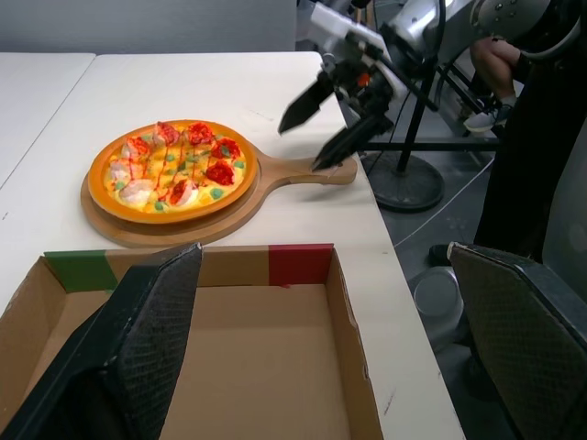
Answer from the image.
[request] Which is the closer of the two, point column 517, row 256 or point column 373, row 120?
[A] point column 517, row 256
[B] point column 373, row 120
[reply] [A] point column 517, row 256
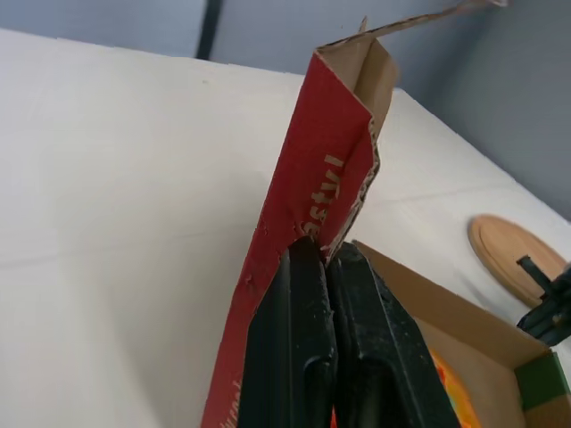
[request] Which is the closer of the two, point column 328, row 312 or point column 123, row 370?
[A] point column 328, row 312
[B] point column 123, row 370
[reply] [A] point column 328, row 312
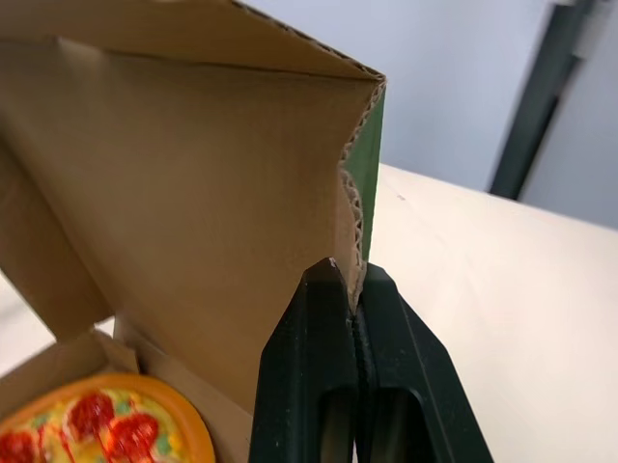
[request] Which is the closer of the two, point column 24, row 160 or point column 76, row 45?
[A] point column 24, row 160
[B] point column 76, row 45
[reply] [B] point column 76, row 45
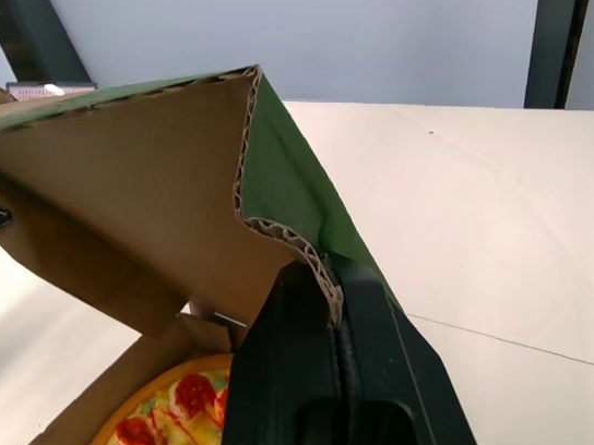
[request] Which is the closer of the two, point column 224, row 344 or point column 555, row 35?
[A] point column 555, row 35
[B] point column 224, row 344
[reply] [B] point column 224, row 344
